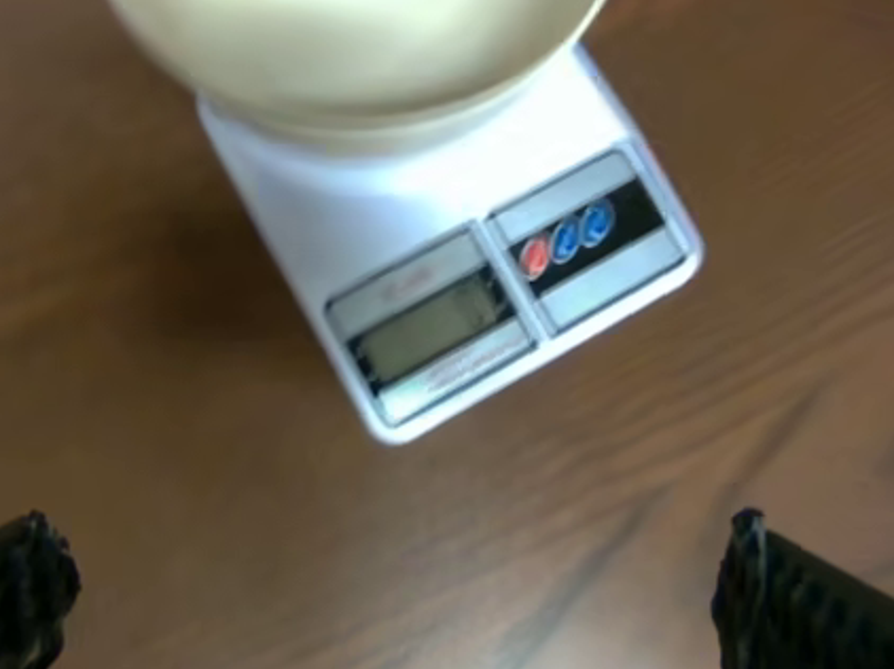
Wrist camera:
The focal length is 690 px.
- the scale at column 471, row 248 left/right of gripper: Right
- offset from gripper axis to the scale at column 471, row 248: 28 mm to the right, 20 mm down
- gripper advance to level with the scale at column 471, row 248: 184 mm
